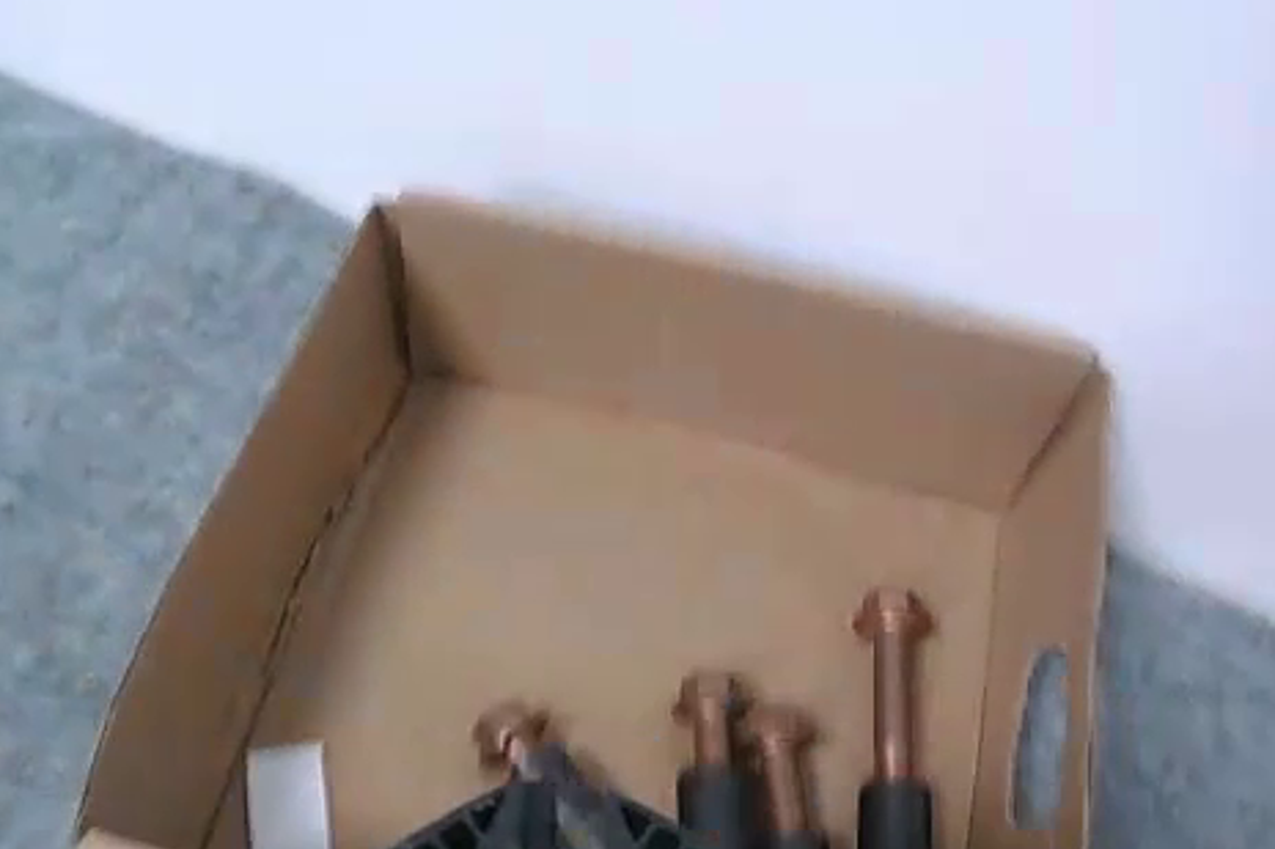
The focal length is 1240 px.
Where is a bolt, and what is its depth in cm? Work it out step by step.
Pixel: (891, 622)
Edge pixels: (891, 589), (891, 778)
Apparent size = 778 − 589 = 189 px
Actual size ≈ 5.1 cm
Depth = focal length × actual size / apparent size = 1240 × 5.1 / 189 = 33.5 cm
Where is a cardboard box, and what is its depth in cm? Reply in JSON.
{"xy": [556, 465], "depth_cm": 35.4}
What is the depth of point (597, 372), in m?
0.352
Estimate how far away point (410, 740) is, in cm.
31.0
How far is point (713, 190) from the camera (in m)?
0.328
